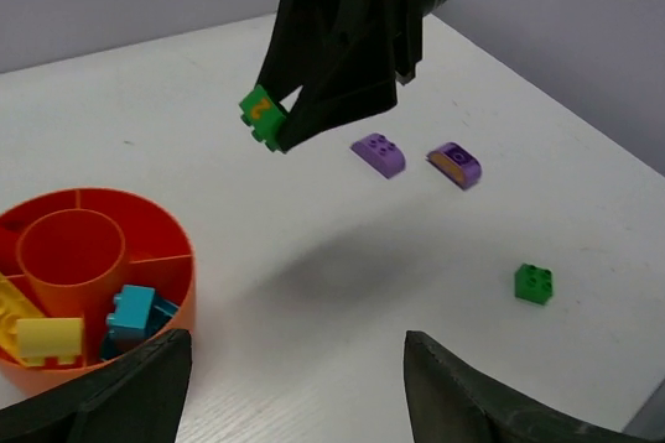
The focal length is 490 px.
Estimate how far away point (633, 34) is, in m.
0.67
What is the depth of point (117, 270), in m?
0.30
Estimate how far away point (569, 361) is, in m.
0.46
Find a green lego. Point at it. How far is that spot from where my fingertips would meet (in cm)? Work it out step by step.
Where the fingertips would meet: pixel (295, 339), depth: about 14.9 cm
Green lego: pixel (533, 280), depth: about 48.8 cm
Forward = object depth - fingertip depth = 48.8 - 14.9 = 33.9 cm
Right of the fingertips: about 22.7 cm
Down from the fingertips: about -2.1 cm
Distance = sqrt(forward^2 + right^2 + down^2) = sqrt(33.9^2 + 22.7^2 + (-2.1)^2) = 40.9 cm
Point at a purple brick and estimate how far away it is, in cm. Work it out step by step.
Position in the image: (386, 159)
Opposite edges: (363, 139), (401, 171)
Span in pixels = sqrt((401 - 363)^2 + (171 - 139)^2) = 50 px
True span: about 5.8 cm
Depth = focal length * true span / span in pixels = 490 * 5.8 / 50 = 56.8 cm
